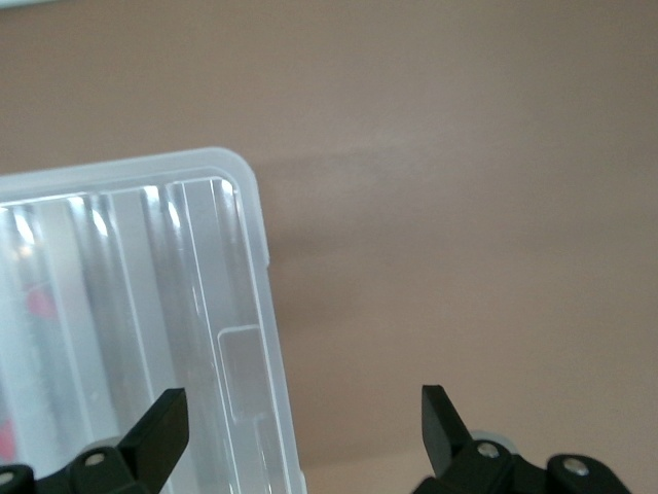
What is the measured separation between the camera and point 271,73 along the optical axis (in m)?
0.478

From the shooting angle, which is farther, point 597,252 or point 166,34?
point 597,252

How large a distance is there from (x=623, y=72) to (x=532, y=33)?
0.129 meters

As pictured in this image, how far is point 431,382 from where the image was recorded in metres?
0.542

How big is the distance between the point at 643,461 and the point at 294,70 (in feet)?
2.380

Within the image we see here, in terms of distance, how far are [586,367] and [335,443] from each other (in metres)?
0.365

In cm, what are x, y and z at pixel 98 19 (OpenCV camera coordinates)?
(-27.3, -26.8, 46.1)

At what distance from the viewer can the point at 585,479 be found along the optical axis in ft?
0.297

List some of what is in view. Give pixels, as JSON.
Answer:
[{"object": "lid", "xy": [134, 308]}]

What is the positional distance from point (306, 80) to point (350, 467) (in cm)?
51.7

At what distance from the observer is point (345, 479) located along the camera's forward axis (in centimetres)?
55.3

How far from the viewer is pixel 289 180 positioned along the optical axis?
0.498 meters

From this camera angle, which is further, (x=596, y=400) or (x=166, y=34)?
(x=596, y=400)

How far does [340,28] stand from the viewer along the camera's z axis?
1.558ft

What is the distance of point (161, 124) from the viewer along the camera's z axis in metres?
0.480

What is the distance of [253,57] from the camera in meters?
0.474

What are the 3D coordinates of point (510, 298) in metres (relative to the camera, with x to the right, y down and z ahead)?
(0.240, 0.068, 0.532)
